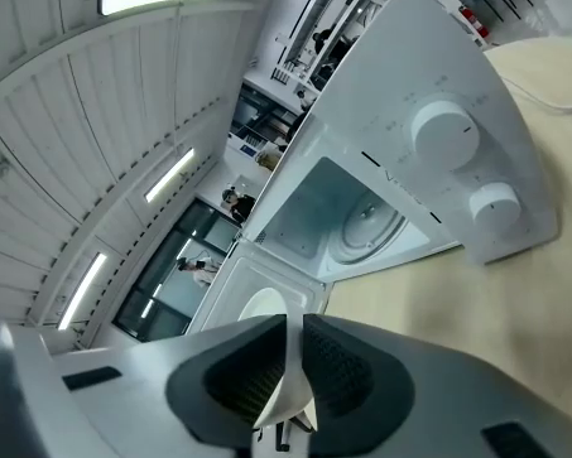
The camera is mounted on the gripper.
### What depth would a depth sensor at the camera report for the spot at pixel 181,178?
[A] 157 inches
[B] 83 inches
[A] 157 inches

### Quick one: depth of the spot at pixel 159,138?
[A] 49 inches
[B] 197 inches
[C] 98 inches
[C] 98 inches

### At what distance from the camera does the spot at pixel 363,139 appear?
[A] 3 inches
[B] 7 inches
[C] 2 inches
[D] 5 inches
[D] 5 inches

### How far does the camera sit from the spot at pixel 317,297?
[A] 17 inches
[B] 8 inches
[A] 17 inches

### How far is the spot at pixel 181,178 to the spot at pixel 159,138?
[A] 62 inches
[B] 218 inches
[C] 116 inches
[A] 62 inches

